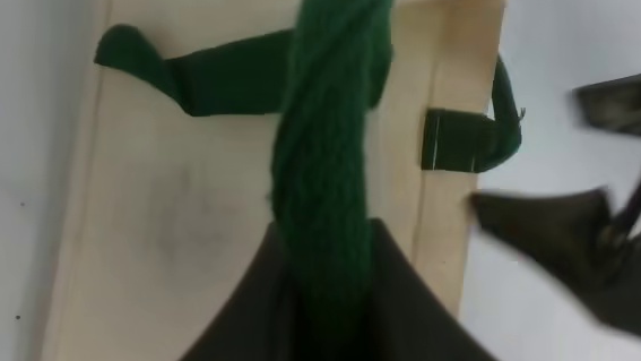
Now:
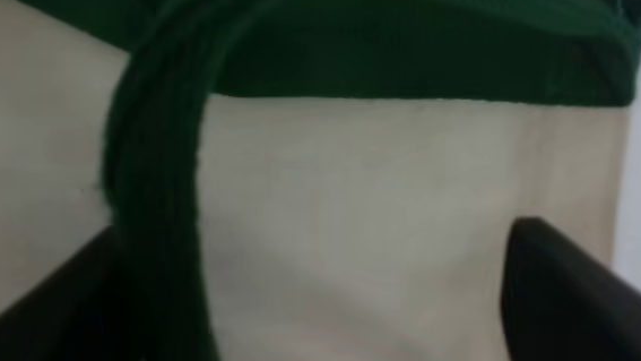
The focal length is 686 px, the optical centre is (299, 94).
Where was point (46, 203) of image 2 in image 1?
[196, 205]
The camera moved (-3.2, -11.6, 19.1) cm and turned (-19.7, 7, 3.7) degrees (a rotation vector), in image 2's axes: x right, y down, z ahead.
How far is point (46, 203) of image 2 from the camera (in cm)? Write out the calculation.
Match in image 1: (196, 205)
Lens distortion: small
With the camera's turn undone = (196, 205) rotated by (19.7, -7, -3.7) degrees = (107, -24)
Parallax in y = -24 - 203 = -227 px
Pixels from centre = -24 - 94 = -118 px
Depth = (focal length × move down - pixels from centre × move ahead) / parallax = (686 × (-11.6) - (-118) × 19.1) / (-227) = (-7957.6 - (-2253.8)) / (-227) = -5703.8 / (-227) = 25.1 cm
